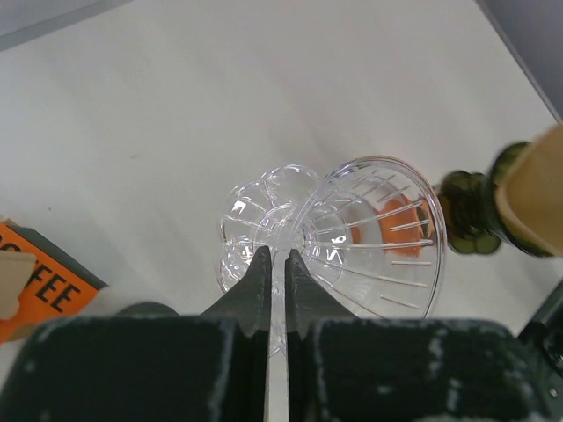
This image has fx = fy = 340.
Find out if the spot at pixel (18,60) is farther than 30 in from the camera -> nope
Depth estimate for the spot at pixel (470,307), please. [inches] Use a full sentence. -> The distance between the lens and the spot at pixel (470,307) is 19.8 in.
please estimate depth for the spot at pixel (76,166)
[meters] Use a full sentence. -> The spot at pixel (76,166) lies at roughly 0.383 m from the camera.
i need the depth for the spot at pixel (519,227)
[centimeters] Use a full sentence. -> The spot at pixel (519,227) is at a depth of 27.8 cm.
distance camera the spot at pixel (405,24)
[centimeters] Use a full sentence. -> Along the camera's viewing axis, the spot at pixel (405,24) is 55.9 cm out.
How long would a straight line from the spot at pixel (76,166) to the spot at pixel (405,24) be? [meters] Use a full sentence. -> Going straight from the spot at pixel (76,166) to the spot at pixel (405,24) covers 0.534 m.
